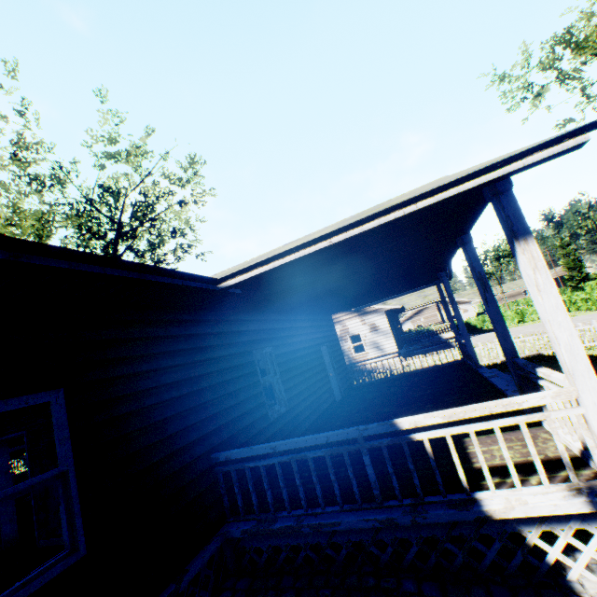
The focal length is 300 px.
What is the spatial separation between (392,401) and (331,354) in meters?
3.62

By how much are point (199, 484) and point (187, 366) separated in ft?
5.64

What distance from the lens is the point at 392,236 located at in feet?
14.7

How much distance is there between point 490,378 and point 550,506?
5947 millimetres

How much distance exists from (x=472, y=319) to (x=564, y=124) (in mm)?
27777

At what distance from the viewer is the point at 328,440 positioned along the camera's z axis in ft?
13.3

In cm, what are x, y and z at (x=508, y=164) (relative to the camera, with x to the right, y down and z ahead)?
(211, -134, 299)

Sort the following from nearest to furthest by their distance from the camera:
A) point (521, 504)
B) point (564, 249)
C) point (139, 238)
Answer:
point (521, 504) → point (139, 238) → point (564, 249)

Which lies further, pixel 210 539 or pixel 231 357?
pixel 231 357

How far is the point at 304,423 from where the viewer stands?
318 inches

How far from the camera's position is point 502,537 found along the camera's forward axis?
10.9 ft

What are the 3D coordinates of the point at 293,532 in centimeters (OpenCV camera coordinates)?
(-7, 311, 397)

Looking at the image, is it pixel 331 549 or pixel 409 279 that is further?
pixel 409 279

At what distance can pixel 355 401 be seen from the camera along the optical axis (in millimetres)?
10656

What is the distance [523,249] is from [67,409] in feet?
17.1

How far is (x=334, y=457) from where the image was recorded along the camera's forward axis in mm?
6094

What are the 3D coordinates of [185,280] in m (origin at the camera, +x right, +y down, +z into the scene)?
(-1.36, -0.22, 3.58)

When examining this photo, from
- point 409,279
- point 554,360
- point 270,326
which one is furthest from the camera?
point 554,360

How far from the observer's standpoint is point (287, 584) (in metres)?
3.86

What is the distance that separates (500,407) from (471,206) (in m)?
2.64

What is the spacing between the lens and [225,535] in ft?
14.1

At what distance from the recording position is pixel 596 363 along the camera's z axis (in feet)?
36.1

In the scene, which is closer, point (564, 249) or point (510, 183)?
point (510, 183)
